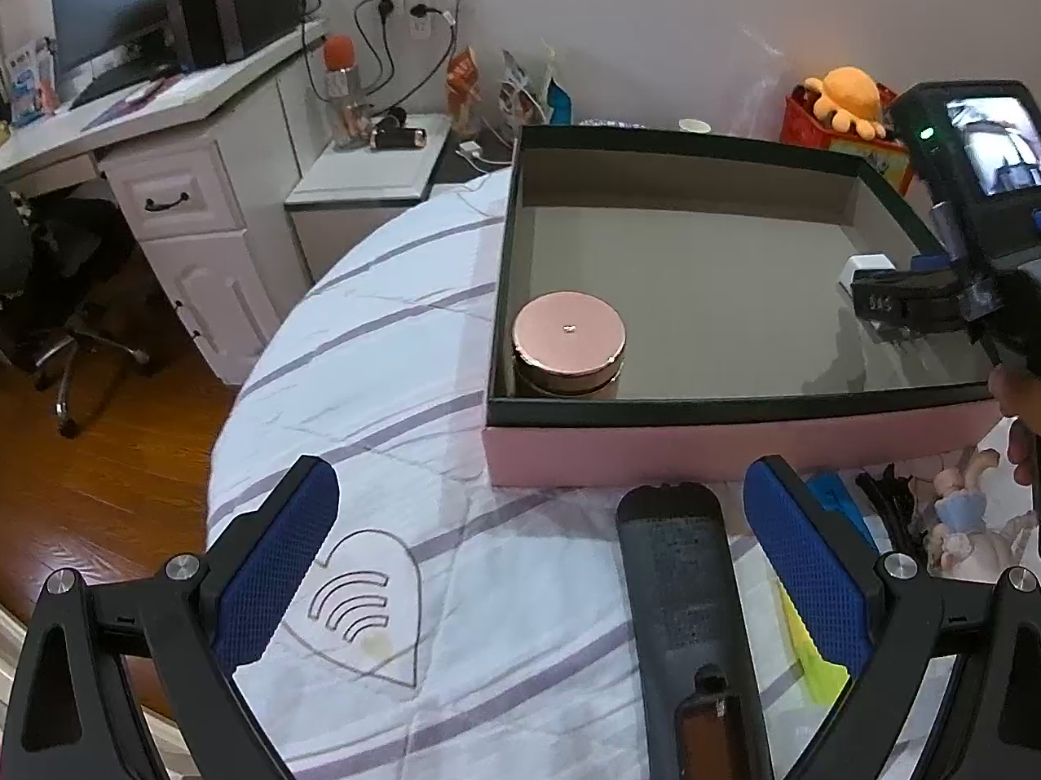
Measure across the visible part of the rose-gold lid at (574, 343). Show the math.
True span ≈ 4.3 cm
Opposite edges: (512, 343), (626, 343)
Span in pixels = 626 - 512 = 114 px
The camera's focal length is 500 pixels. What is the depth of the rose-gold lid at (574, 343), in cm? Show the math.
Depth = focal length · true span / span in pixels = 500 · 4.3 / 114 = 18.9 cm
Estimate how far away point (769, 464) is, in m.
0.099
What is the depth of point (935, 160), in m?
0.138
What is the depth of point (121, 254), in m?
1.014
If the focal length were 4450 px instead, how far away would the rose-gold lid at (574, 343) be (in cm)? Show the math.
Depth = focal length · true span / span in pixels = 4450 · 4.3 / 114 = 167.9 cm
